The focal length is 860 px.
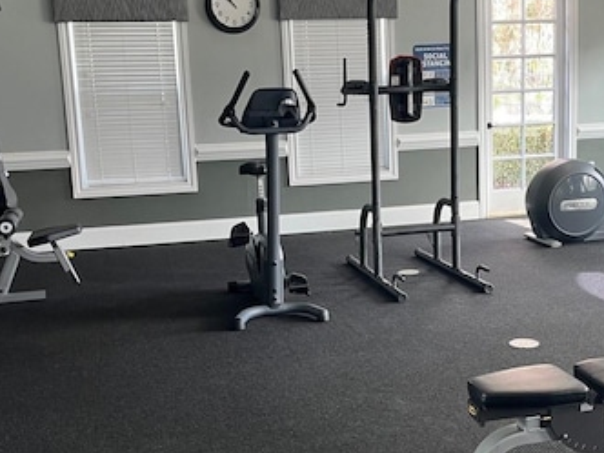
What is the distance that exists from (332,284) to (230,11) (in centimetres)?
280

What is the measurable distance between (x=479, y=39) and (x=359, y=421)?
5188 millimetres

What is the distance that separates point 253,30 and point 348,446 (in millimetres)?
4905

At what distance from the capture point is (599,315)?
15.1 ft

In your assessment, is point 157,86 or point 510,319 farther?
point 157,86

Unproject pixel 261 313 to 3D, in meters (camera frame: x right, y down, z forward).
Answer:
(-0.22, 0.49, 4.81)

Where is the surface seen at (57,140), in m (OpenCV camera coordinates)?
(-1.96, -0.69, 7.15)

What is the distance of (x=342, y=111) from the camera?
759 cm

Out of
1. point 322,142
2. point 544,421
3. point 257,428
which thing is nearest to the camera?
point 544,421

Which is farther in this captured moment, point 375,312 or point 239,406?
point 375,312

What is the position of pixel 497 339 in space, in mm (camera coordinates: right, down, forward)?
(987, 569, 4274)

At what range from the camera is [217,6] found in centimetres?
723

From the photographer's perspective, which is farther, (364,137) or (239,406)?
(364,137)

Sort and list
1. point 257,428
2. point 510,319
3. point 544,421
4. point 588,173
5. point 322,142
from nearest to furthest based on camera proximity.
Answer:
point 544,421
point 257,428
point 510,319
point 588,173
point 322,142

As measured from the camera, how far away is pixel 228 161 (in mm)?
7433

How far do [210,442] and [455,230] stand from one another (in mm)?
2765

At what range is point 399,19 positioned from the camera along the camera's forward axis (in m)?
7.56

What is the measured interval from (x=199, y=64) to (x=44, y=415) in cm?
425

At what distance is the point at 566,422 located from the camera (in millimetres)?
2461

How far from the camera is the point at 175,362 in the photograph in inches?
165

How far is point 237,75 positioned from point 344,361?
3.89 meters

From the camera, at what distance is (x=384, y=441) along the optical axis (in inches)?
123

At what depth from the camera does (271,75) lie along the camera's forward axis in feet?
24.3
